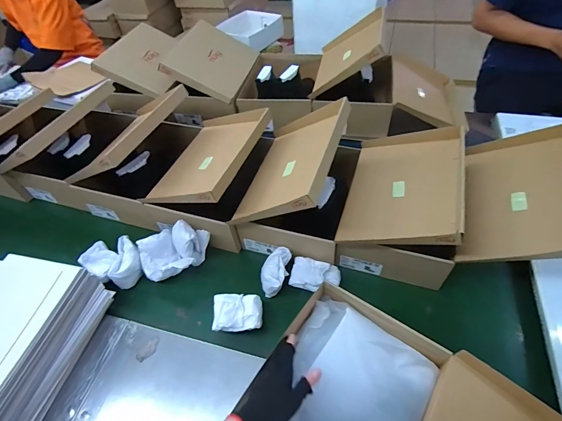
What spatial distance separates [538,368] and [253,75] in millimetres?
1149

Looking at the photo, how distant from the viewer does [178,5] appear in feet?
6.969

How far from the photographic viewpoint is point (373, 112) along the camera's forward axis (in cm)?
105.7

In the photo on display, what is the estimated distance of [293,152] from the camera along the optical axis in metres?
0.857

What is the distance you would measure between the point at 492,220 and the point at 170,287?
2.686ft

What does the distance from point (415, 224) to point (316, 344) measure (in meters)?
0.375

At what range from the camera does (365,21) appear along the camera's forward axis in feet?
3.763

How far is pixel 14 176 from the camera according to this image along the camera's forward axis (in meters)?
1.004

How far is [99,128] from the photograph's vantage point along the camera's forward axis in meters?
1.042

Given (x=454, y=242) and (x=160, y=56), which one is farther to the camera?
(x=160, y=56)

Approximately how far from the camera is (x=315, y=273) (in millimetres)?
769

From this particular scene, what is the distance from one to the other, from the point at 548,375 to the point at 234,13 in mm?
2343

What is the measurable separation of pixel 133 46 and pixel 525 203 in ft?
4.459

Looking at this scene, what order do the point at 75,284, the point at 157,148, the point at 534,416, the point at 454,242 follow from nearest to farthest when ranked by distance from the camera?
the point at 534,416 → the point at 454,242 → the point at 75,284 → the point at 157,148

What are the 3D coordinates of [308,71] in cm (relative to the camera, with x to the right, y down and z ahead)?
(11.5, -57.9, 138.0)

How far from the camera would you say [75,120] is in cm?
97.4

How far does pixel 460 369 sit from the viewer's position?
530mm

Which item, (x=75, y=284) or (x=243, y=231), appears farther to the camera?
(x=243, y=231)

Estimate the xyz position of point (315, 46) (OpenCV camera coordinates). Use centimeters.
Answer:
(18.8, -89.8, 182.4)

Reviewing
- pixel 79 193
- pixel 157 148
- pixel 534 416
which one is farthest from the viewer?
pixel 157 148

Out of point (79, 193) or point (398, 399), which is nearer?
point (398, 399)

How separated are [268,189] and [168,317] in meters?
0.393

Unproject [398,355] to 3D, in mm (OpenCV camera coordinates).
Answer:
(208, 256, 587)
